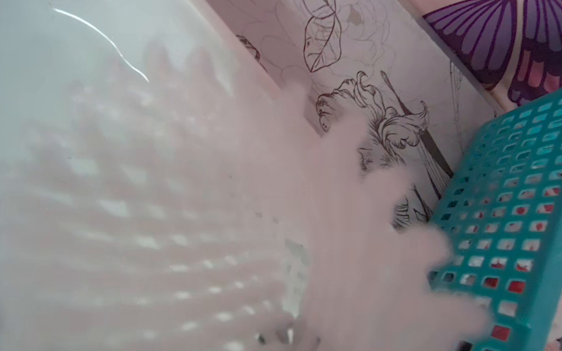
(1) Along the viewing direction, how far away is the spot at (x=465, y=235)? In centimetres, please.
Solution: 20.1 cm
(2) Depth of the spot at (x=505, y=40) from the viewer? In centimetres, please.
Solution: 26.5 cm
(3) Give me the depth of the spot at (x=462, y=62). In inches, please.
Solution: 12.0 in
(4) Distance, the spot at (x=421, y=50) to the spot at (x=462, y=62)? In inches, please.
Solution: 3.1 in
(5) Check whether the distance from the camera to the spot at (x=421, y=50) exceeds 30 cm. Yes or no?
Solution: no
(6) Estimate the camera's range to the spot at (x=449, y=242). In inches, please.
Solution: 8.3 in
